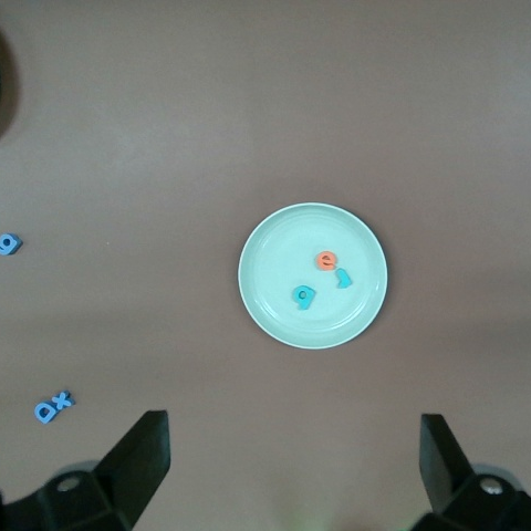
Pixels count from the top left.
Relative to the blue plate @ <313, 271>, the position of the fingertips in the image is lower.
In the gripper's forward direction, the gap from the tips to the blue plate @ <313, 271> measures 16.8 inches.
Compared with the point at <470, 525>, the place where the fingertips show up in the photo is higher.
